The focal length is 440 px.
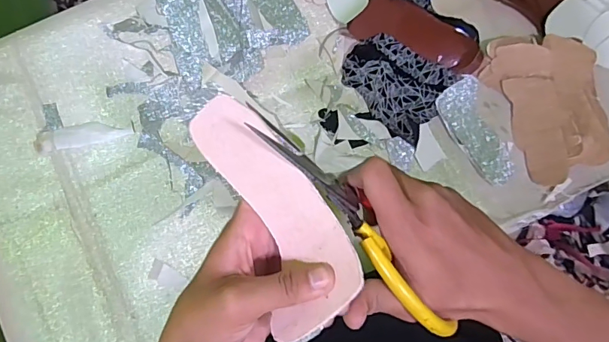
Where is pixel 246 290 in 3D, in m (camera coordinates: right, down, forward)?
(-0.035, 0.069, 0.257)

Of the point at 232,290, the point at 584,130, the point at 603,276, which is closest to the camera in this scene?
the point at 232,290

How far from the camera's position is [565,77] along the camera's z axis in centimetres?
68.9

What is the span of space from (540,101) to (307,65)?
0.357 meters

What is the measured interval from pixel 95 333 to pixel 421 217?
0.541 metres

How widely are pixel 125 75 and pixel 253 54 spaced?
206 millimetres

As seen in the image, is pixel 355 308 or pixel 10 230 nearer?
pixel 355 308

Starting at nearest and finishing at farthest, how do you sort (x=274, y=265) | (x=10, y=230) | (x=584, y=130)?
(x=274, y=265) → (x=10, y=230) → (x=584, y=130)

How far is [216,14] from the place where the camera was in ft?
2.130

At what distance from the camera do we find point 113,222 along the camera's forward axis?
2.098ft

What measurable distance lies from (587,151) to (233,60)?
20.97 inches

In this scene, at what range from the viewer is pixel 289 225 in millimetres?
291

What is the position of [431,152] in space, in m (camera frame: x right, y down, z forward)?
(0.192, -0.030, 0.699)

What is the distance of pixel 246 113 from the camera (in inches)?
10.56

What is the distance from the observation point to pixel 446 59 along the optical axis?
2.226ft

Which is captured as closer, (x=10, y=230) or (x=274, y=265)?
(x=274, y=265)

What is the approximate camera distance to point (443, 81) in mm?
686

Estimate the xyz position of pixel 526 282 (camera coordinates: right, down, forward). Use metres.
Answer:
(0.143, 0.072, 0.311)

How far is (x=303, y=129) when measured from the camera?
26.59 inches

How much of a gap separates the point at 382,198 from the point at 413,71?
436mm

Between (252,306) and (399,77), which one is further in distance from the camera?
(399,77)

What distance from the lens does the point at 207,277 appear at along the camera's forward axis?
0.913ft

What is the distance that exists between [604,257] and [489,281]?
1451 millimetres
